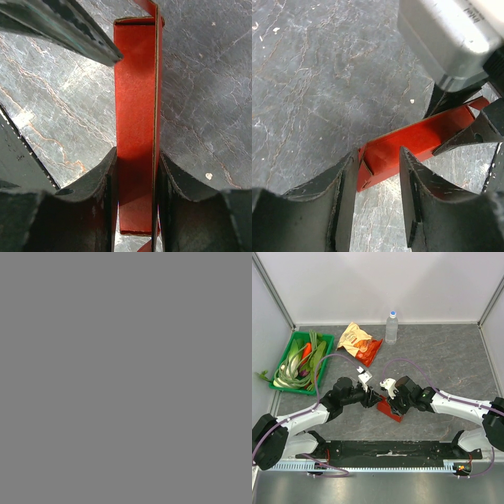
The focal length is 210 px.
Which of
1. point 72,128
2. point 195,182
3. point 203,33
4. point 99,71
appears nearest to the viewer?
point 195,182

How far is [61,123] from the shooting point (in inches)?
8.49

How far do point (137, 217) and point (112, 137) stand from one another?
9.4 centimetres

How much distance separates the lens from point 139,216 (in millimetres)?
126

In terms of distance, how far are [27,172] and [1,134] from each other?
0.052 m

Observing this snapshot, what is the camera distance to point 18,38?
0.205 m

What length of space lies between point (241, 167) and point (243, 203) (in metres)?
0.178

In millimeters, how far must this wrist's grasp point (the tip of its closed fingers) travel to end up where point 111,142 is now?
63

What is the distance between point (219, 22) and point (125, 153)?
0.437ft

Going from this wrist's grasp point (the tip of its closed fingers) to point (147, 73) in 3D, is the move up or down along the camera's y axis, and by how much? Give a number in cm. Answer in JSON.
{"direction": "up", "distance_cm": 4.6}

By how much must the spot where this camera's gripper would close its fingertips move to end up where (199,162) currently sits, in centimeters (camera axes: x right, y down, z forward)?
(6.2, 1.6, 4.3)

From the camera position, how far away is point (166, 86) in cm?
18.3

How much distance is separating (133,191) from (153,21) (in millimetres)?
94

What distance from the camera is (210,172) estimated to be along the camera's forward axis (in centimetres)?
19.2

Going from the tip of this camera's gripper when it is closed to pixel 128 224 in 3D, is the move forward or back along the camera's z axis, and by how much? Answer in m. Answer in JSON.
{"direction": "back", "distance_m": 0.020}

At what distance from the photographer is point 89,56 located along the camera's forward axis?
8.0 cm

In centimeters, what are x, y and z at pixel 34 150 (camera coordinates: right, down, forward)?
(-10.1, 2.7, 23.1)

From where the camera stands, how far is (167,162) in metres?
0.109

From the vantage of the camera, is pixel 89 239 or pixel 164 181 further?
pixel 164 181

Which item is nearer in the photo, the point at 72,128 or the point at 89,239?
the point at 89,239

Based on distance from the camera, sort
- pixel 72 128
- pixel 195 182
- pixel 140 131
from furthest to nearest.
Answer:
pixel 72 128 → pixel 140 131 → pixel 195 182

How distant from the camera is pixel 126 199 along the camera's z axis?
0.125 m

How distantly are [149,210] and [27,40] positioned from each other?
0.625 ft

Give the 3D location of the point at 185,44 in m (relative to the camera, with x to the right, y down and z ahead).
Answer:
(0.051, -0.069, 0.171)

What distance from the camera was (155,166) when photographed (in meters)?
0.114

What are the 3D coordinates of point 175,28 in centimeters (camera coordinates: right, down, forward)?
(4.2, -8.2, 17.0)
